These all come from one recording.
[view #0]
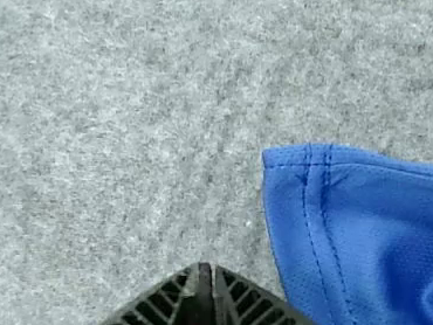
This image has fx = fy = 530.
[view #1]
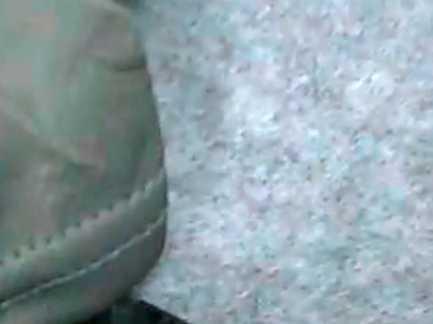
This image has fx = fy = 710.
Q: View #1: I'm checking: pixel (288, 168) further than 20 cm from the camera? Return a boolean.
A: False
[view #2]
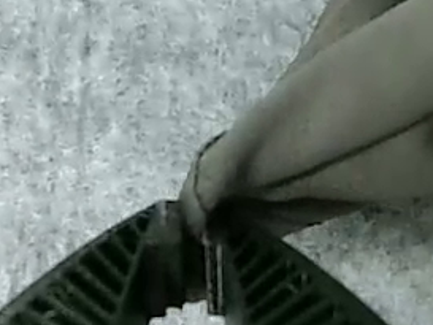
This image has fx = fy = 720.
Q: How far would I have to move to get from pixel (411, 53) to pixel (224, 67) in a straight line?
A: Approx. 4.3 cm
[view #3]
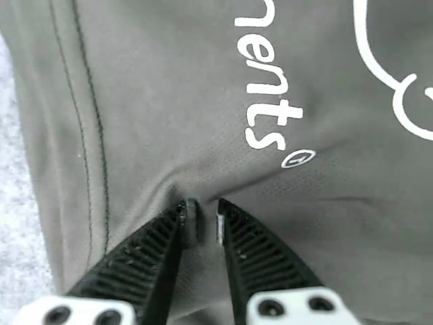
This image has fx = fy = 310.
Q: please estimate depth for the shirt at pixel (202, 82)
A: Approx. 13.1 cm
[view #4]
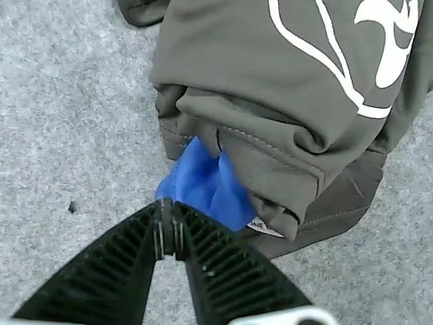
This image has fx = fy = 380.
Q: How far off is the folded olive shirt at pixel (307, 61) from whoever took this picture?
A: Approx. 17.8 cm
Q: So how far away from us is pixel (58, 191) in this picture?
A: Approx. 21.5 cm
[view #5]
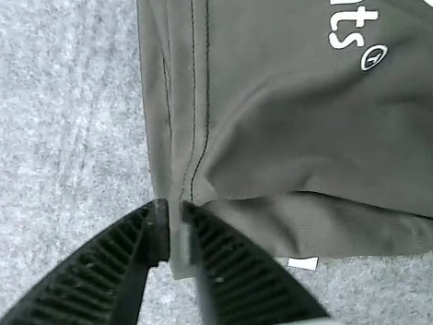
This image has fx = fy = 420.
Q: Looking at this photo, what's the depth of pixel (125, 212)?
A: Approx. 21.1 cm
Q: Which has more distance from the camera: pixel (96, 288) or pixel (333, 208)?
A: Pixel (333, 208)
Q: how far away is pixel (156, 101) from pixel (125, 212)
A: Approx. 6.0 cm
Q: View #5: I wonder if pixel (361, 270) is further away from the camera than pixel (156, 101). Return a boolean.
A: True
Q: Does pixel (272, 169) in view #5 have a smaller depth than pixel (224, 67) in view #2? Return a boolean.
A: False
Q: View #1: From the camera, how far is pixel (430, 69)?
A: Approx. 11.8 cm
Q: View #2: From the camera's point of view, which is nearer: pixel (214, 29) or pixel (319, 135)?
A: Pixel (319, 135)
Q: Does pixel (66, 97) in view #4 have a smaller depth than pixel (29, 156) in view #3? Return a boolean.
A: False
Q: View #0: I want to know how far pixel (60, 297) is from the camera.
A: Approx. 15.9 cm
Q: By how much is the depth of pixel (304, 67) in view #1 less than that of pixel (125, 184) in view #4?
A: 10.7 cm
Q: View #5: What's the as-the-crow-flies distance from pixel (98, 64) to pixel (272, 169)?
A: Approx. 9.5 cm
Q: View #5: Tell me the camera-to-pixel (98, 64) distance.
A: Approx. 19.3 cm
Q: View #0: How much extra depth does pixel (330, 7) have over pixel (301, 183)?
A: Approx. 2.9 cm
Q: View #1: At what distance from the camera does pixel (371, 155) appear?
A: Approx. 11.9 cm
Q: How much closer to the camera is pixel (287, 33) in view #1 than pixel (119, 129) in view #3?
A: 2.1 cm
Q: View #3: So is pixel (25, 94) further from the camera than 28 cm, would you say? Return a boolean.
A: False
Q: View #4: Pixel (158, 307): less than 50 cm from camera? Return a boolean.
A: True
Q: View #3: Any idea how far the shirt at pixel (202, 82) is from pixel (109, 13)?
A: Approx. 4.5 cm
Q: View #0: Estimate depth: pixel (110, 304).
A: Approx. 15.6 cm
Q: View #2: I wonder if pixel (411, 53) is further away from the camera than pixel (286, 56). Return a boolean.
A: False
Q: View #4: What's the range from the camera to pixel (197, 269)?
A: Approx. 9.6 cm
